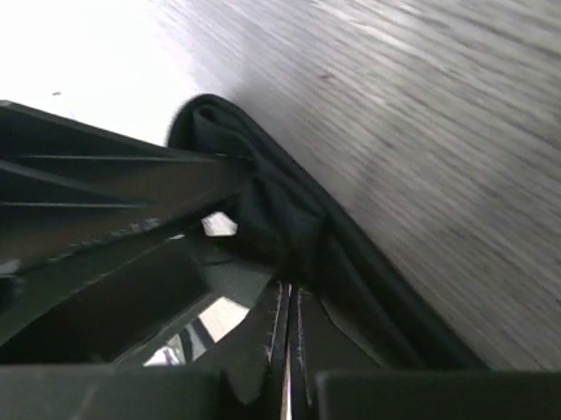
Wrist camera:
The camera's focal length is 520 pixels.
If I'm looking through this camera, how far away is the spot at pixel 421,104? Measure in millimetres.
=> 96mm.
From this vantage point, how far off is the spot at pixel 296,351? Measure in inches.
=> 3.6in.
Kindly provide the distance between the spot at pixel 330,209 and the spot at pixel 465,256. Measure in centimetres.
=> 4.2cm.
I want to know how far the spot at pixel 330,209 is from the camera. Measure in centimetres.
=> 13.3cm.
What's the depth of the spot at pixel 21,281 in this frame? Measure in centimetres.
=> 11.2cm.
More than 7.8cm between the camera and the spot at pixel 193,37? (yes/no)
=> Yes.
